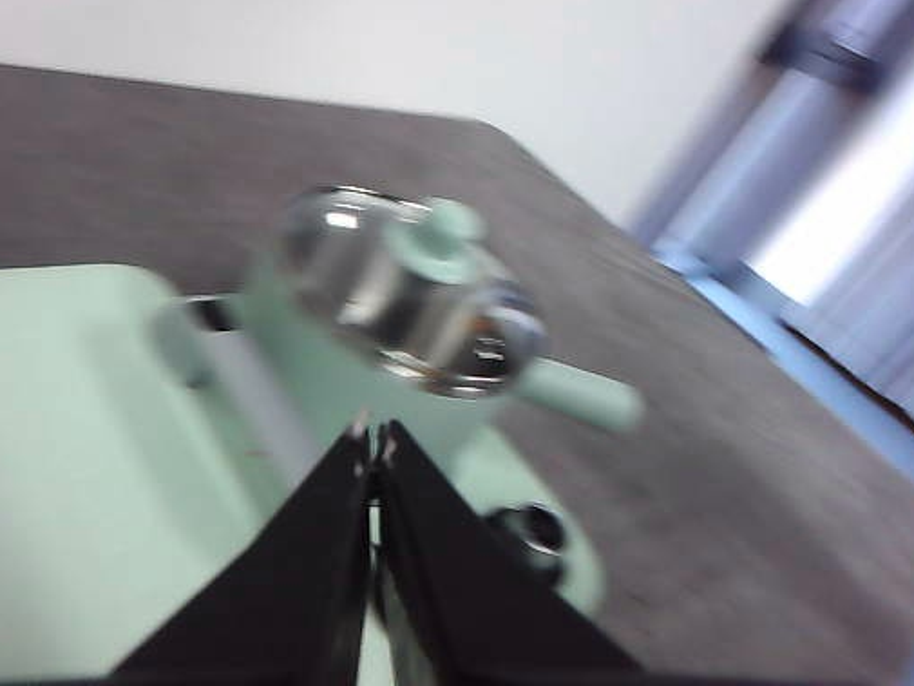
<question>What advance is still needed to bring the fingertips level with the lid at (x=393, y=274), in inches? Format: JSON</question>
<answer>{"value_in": 10.7}</answer>
